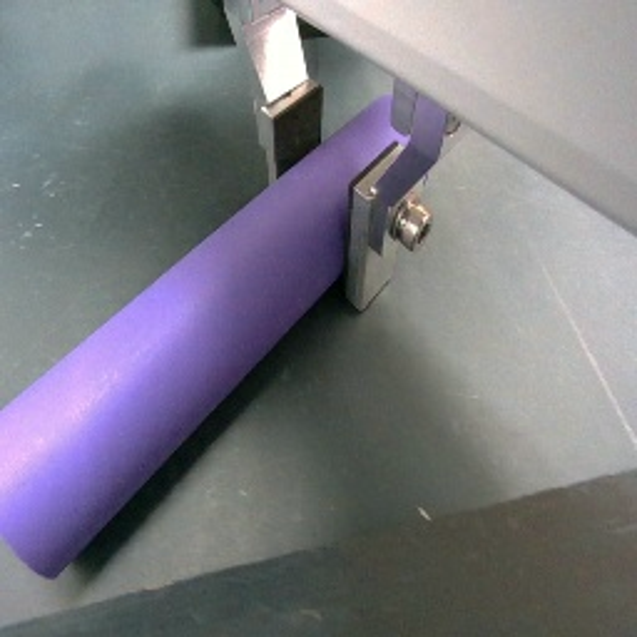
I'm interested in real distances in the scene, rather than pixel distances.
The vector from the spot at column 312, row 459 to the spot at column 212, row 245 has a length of 61 millimeters.
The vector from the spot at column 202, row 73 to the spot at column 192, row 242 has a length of 93 millimeters.
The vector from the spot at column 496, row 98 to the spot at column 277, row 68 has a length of 102 millimeters.
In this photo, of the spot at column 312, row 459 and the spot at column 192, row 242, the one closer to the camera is the spot at column 312, row 459.
